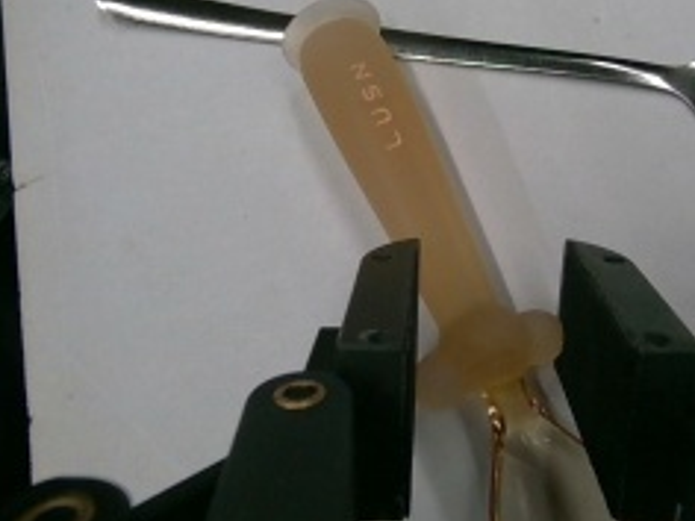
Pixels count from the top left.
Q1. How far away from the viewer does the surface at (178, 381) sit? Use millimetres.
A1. About 120 millimetres

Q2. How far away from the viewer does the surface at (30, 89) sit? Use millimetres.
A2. About 155 millimetres

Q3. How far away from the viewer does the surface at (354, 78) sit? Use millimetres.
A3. About 100 millimetres

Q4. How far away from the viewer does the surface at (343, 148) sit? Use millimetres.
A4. About 106 millimetres

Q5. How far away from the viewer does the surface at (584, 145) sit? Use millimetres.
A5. About 121 millimetres

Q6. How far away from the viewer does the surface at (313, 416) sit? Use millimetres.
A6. About 62 millimetres

